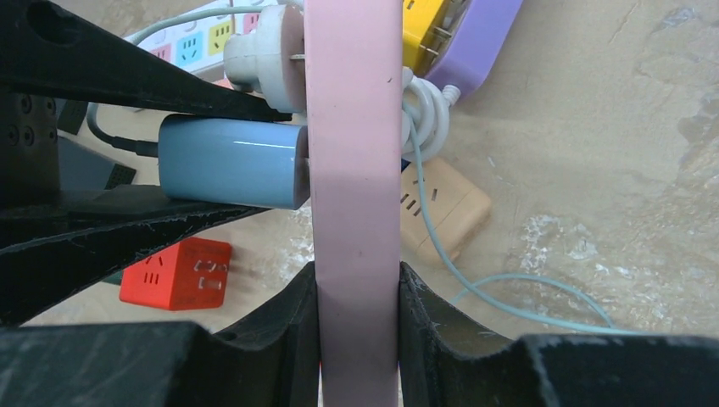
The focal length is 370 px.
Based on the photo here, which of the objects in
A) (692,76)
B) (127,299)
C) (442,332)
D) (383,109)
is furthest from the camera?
(127,299)

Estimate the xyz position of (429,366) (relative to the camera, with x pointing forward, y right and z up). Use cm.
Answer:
(7.4, 1.3, -3.2)

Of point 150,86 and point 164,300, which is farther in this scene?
point 164,300

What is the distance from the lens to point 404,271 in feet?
0.418

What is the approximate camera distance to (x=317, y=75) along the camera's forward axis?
10.1 cm

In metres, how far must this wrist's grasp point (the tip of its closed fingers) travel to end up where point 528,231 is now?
0.165

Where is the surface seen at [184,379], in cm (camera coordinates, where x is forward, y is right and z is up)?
(3.8, -1.9, -1.8)

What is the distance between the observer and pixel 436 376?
67mm

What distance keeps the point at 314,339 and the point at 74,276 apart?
0.062 m

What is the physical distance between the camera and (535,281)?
0.255m

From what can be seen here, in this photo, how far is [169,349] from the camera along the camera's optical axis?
35 mm

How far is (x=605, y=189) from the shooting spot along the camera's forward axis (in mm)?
251

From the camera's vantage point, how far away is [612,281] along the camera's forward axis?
0.786 feet

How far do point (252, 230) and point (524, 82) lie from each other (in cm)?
26.4

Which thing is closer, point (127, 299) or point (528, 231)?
point (528, 231)

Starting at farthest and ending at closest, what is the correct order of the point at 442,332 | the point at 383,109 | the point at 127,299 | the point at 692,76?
the point at 127,299, the point at 692,76, the point at 383,109, the point at 442,332

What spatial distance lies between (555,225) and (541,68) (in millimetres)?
122

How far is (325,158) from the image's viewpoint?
0.349ft

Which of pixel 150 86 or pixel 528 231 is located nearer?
pixel 150 86

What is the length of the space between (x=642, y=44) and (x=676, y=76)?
3.3cm

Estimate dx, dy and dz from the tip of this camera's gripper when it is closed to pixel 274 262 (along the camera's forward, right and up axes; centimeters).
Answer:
(17.9, -8.0, -2.2)

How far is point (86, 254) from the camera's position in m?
0.087

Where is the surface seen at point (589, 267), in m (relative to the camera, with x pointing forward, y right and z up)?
(0.246, 0.150, -0.040)

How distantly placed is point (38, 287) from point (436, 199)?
19.1 centimetres

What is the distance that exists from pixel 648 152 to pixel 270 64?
260 millimetres

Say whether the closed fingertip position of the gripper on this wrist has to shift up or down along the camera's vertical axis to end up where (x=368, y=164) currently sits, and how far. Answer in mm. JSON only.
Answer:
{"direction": "up", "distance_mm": 39}

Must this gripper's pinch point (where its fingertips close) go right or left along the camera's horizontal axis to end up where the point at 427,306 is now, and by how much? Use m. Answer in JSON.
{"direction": "right", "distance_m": 0.018}
